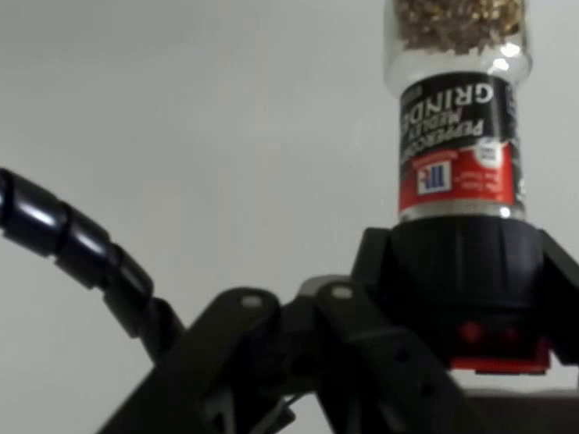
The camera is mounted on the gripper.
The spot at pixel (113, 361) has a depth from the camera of 13.2 inches.
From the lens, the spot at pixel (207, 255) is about 13.0 inches away.
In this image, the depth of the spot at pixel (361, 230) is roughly 12.5 inches.
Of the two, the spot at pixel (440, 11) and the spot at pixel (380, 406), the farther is the spot at pixel (440, 11).
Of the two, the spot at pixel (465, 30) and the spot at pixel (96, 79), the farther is the spot at pixel (96, 79).
